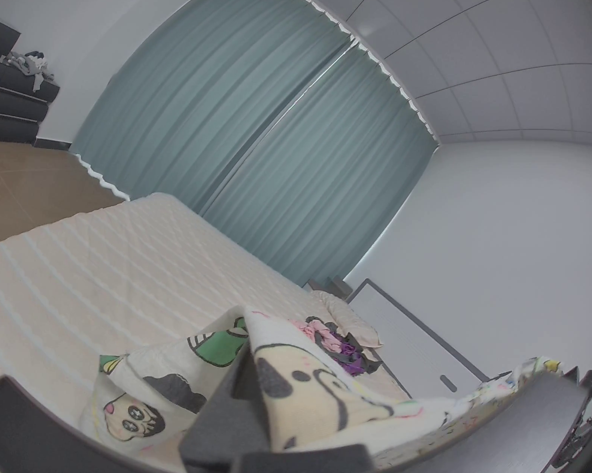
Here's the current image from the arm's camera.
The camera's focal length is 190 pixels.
i need the depth for the point at (136,68)
In feet, please. No need to be exact.
3 feet
Now determine: the point at (116,272) or the point at (399,133), which is farther from the camera?
the point at (399,133)
Checking: how far is the point at (94,193) from my camera right now? In feet, please. No need to be exact.
4 feet
